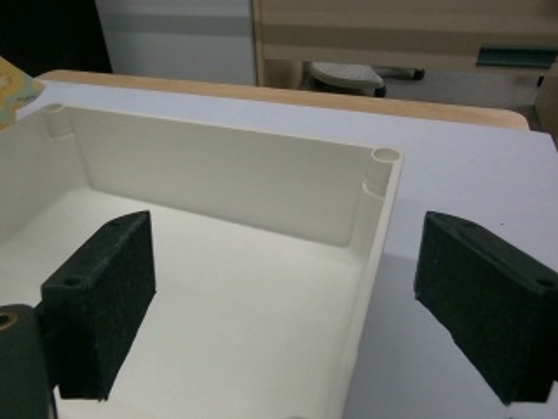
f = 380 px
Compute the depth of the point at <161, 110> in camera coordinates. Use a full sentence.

The distance between the lens and the point at <161, 110> is 48.9 cm.

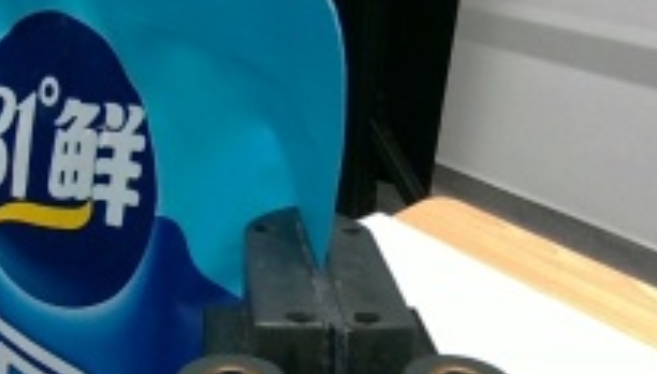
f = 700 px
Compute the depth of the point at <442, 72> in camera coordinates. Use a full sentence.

The distance between the lens and the point at <442, 72> is 144.9 cm.

